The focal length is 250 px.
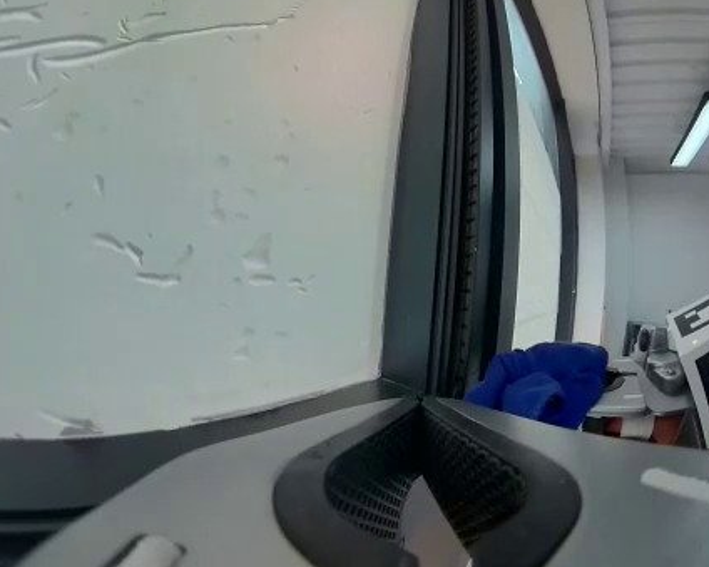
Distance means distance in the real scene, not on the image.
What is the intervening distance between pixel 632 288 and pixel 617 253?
46.3cm

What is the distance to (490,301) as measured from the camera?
0.676ft

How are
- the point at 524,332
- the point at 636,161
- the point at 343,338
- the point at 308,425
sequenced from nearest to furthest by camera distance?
the point at 308,425, the point at 343,338, the point at 524,332, the point at 636,161

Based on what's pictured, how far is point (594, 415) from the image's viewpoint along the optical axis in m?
0.102

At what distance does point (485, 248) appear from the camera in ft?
0.659

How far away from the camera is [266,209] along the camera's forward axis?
16.7cm

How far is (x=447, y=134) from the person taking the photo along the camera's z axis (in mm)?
209

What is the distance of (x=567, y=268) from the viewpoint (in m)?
1.376

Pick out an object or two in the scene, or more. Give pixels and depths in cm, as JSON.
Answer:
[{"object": "cloth", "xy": [547, 378], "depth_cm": 12.4}]

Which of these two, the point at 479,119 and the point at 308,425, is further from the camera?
the point at 479,119

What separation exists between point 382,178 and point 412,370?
0.607ft

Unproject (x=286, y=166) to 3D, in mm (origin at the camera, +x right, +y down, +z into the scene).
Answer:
(-50, -82, 173)

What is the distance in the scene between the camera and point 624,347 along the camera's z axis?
167.7 centimetres

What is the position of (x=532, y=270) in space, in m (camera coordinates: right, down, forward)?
(0.594, -0.046, 0.712)

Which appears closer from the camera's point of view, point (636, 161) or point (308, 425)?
point (308, 425)

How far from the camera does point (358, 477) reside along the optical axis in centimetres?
7.0

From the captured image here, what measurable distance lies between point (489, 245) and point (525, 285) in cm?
60.7

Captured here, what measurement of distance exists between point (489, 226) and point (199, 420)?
0.267m
